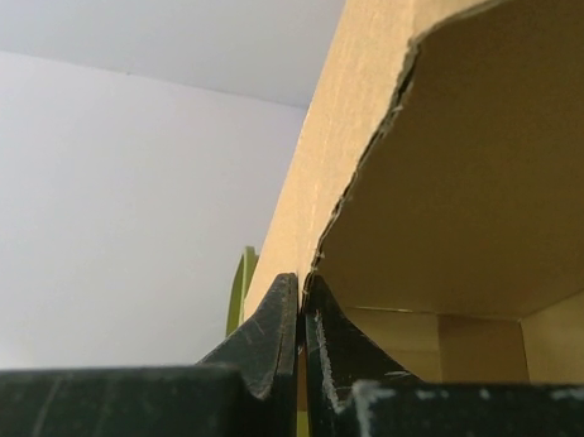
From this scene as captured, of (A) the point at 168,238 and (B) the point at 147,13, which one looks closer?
(B) the point at 147,13

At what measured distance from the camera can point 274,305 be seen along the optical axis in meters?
0.12

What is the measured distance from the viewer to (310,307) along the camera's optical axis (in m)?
0.11

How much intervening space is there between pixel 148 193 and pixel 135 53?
220mm

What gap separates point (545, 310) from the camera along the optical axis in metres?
0.28

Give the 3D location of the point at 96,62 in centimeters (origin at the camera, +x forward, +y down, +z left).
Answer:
(81.6, -25.3, 31.7)

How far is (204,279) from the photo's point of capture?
2.556ft

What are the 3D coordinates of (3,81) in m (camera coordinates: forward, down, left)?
(0.801, -0.218, 0.460)

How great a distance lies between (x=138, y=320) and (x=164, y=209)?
0.580 ft

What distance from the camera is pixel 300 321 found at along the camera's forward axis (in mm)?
111

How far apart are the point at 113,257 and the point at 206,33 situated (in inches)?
14.19

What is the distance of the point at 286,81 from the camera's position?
2.679 feet

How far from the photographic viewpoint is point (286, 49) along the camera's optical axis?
738mm

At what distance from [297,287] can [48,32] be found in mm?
780

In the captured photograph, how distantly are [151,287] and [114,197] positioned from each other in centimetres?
15.4

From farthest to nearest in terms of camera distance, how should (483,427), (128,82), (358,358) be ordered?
(128,82) > (358,358) > (483,427)

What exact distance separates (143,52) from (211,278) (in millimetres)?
368

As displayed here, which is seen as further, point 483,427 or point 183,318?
point 183,318

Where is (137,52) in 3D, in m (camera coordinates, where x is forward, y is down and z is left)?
(0.783, -0.259, 0.241)

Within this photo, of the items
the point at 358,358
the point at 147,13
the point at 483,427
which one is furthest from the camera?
the point at 147,13

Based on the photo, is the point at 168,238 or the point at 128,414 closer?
the point at 128,414

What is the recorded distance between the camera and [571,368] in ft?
0.86

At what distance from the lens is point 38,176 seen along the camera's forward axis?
77.3cm
